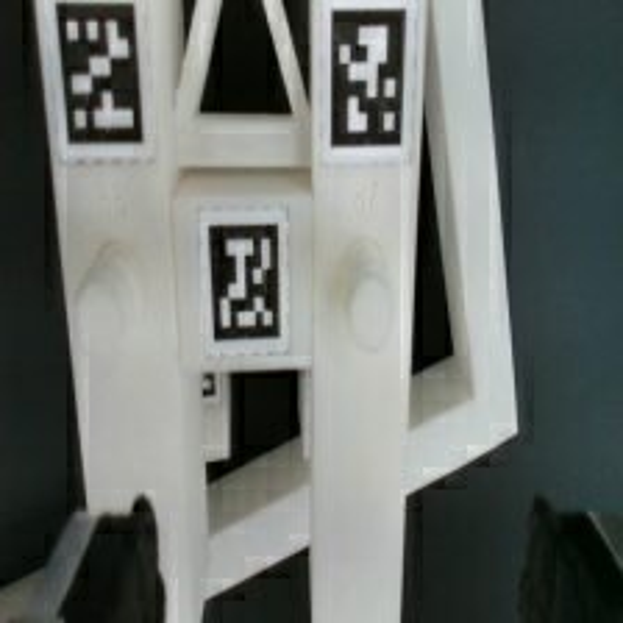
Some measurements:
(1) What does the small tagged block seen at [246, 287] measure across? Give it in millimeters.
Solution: approximately 24 millimeters
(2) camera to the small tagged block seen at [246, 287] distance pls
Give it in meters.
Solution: approximately 0.130 meters
